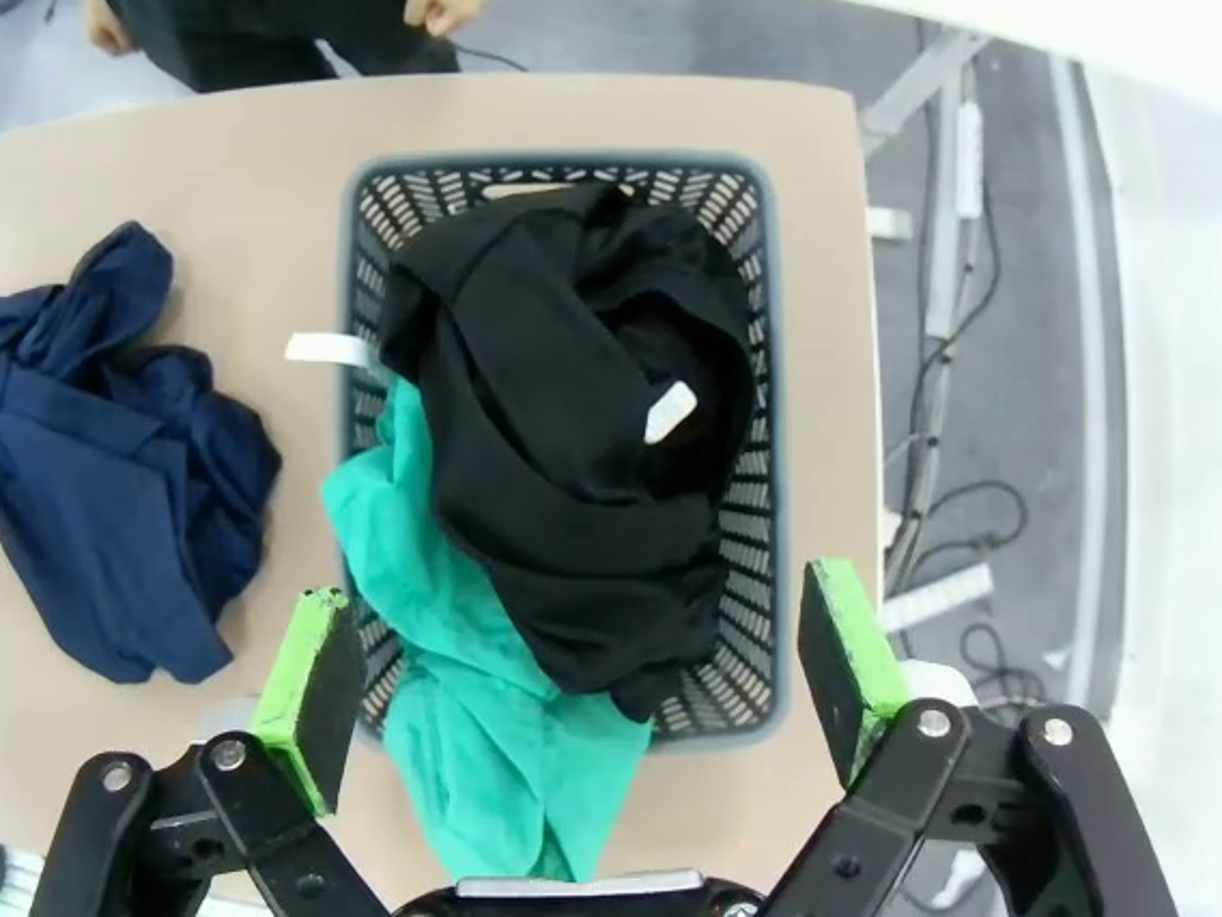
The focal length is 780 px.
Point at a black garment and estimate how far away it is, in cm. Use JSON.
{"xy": [543, 315], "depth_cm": 30.8}
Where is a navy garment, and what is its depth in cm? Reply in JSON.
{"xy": [128, 476], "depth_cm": 40.0}
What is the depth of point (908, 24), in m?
1.495
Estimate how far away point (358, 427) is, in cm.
38.1
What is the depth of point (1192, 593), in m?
1.148
